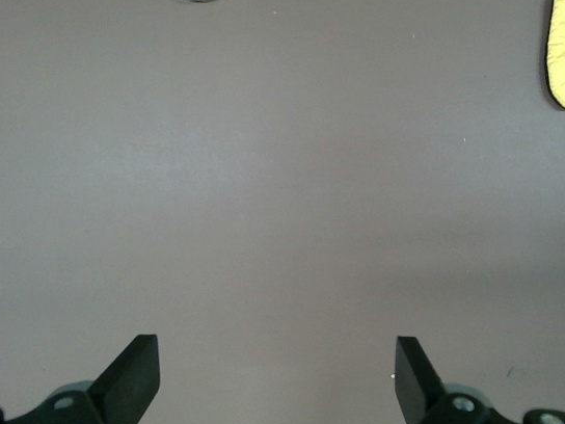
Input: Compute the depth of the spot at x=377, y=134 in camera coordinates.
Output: 0.622 m
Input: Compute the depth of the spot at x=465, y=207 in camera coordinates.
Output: 0.619 m
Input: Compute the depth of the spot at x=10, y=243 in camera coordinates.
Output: 0.679 m
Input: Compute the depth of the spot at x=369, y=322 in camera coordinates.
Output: 0.640 m
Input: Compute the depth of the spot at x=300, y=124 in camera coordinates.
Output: 0.630 m
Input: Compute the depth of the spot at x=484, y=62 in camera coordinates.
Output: 0.605 m
